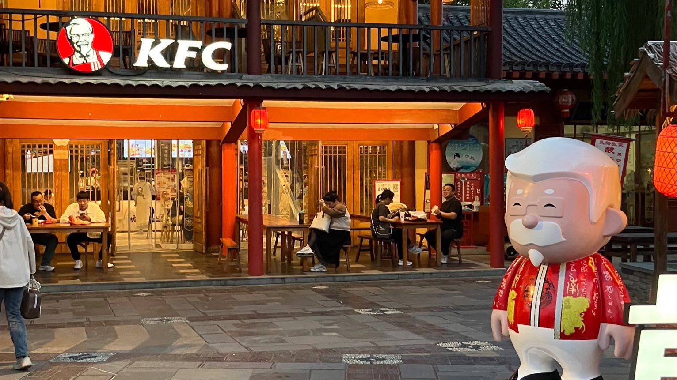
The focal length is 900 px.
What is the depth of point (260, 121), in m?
12.93
